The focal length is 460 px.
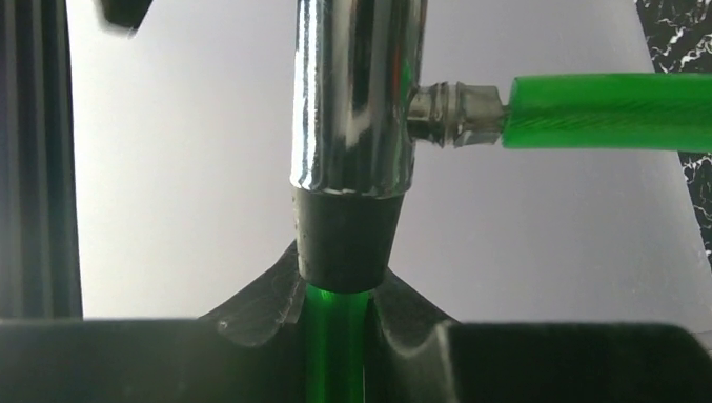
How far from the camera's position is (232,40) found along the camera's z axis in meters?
0.807

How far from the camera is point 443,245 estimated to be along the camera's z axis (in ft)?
2.276

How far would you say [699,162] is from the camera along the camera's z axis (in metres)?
0.585

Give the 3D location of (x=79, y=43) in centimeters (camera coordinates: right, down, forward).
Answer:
(-55.6, -31.7, 87.8)

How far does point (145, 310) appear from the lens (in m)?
0.799

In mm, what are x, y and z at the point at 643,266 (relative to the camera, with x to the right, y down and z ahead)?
(400, 91, 645)

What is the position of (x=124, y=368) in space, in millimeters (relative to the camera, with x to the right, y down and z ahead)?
(-16, 12, 32)

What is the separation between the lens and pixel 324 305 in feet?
0.275

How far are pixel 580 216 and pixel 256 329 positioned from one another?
684 millimetres

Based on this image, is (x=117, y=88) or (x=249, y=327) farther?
(x=117, y=88)

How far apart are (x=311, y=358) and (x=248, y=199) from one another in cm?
70.6

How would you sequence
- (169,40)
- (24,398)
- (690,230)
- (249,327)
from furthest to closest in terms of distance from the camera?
(169,40)
(690,230)
(249,327)
(24,398)

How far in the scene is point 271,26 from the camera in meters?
0.794

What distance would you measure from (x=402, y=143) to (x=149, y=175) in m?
0.836

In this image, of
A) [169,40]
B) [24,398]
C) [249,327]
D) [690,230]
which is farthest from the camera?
[169,40]

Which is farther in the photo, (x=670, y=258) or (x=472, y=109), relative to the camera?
(x=670, y=258)

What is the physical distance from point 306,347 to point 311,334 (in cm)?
1.0

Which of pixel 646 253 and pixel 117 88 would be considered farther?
pixel 117 88

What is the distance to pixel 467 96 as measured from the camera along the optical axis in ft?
0.252

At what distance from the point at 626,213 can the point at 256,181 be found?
56.9 centimetres

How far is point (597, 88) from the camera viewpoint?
74 millimetres

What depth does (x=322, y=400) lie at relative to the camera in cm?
8.7

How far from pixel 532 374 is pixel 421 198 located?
0.680 m
